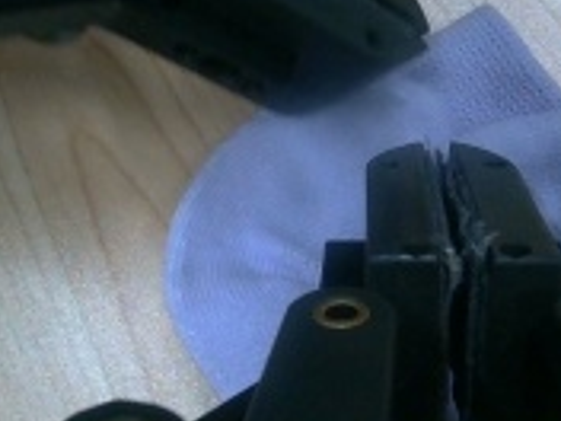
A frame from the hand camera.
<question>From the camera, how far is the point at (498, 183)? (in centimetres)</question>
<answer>7.9 centimetres</answer>
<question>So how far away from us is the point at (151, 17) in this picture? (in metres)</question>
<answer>0.087 metres</answer>
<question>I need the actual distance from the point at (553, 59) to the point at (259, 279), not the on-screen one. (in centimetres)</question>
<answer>6.4 centimetres</answer>
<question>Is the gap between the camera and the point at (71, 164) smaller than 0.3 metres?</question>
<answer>yes</answer>
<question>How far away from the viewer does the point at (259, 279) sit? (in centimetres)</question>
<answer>10.2 centimetres</answer>
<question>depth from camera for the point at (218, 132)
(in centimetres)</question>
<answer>12.3 centimetres</answer>
